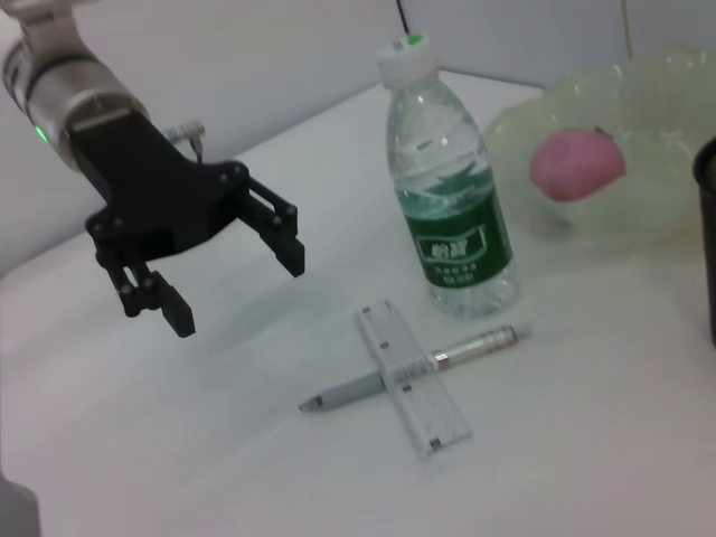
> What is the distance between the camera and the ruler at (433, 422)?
Its depth is about 0.381 m.
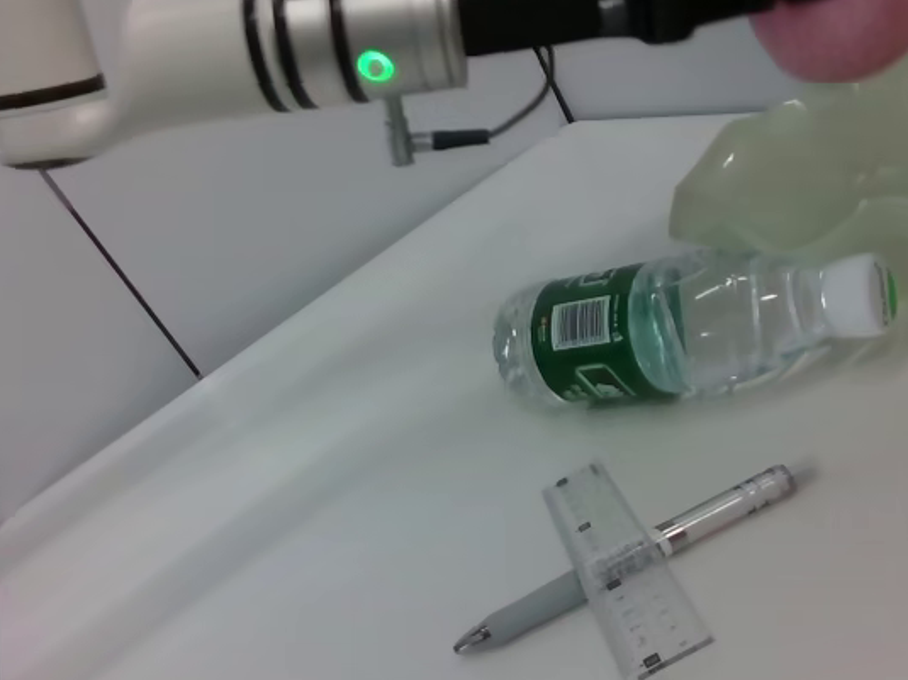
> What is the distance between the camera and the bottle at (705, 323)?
Its depth is about 0.425 m.
